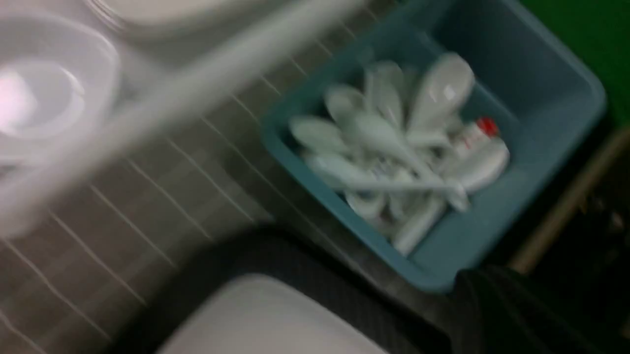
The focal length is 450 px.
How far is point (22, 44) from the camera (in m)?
0.335
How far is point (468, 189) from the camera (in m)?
0.440
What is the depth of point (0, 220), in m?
0.255
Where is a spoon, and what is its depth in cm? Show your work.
Position in the image: (447, 85)
Endpoints: (414, 129), (465, 61)
Span in pixels = sqrt((465 - 414)**2 + (129 - 61)**2) = 85 px
Actual span ~ 8.2 cm
Distance = focal length * actual span / span in pixels = 450 * 8.2 / 85 = 43.4 cm
